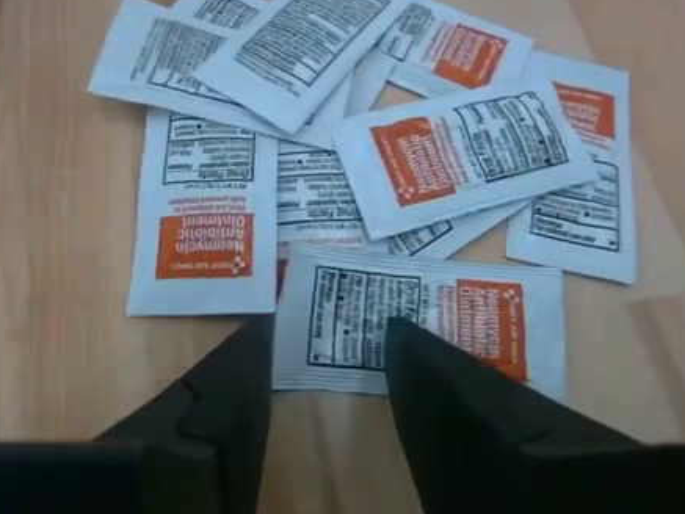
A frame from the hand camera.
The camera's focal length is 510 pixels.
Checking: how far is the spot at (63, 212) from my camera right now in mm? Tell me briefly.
The spot at (63, 212) is at a depth of 103 mm.
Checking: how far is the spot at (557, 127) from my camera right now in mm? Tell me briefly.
The spot at (557, 127) appears at a camera distance of 127 mm.
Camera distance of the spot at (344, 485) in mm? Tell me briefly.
The z-distance from the camera to the spot at (344, 485) is 96 mm.
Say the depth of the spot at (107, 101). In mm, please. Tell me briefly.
The camera sees the spot at (107, 101) at a depth of 113 mm.
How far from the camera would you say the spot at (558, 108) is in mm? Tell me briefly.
The distance from the camera to the spot at (558, 108) is 129 mm.
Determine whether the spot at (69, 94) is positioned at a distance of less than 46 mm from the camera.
No.
